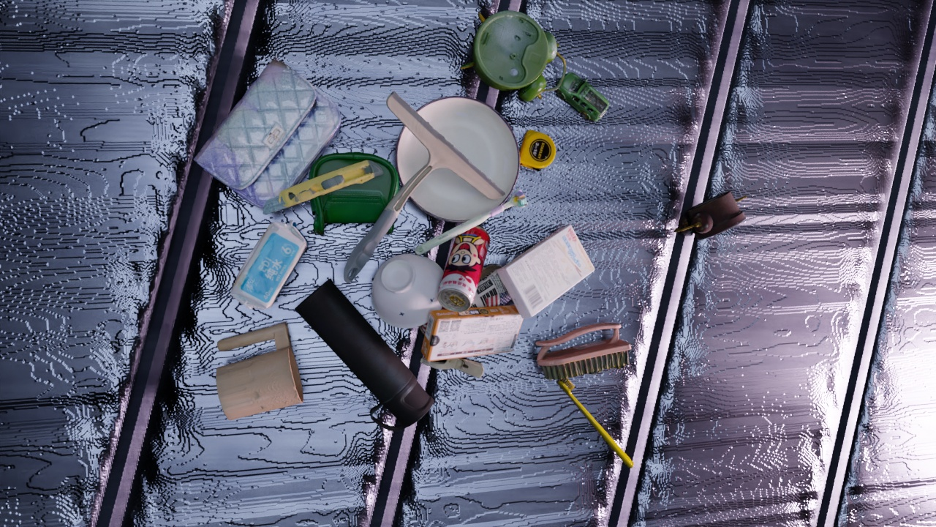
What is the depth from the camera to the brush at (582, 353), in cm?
106.1
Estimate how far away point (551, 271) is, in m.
1.023
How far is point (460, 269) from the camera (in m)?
0.968
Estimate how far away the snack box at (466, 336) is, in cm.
100.7
